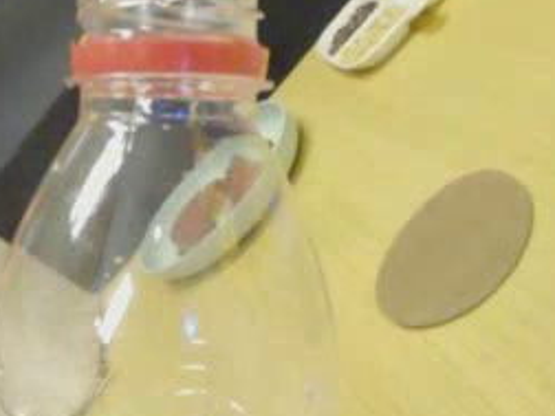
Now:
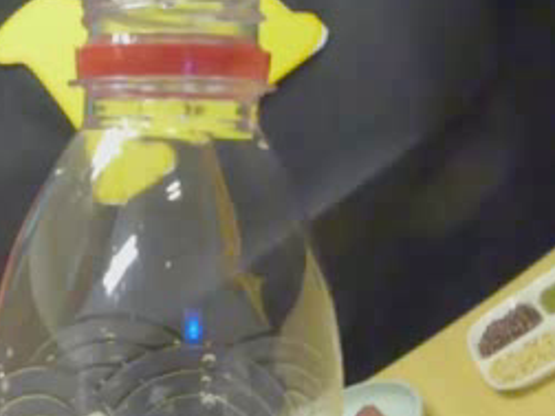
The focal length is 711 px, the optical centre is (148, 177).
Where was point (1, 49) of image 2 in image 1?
out of view
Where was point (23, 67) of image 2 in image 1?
out of view
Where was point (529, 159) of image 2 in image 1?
out of view
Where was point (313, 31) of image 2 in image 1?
out of view
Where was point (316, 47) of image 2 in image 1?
out of view
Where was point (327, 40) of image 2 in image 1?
out of view
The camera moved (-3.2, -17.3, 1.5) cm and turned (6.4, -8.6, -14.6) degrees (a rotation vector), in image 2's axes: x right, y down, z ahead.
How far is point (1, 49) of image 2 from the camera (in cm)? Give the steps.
Same point in image 1: out of view, so can't triangulate
Depth by eye ≈ 85.7 cm
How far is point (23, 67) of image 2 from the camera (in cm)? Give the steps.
Same point in image 1: out of view, so can't triangulate
Depth by eye ≈ 85.7 cm
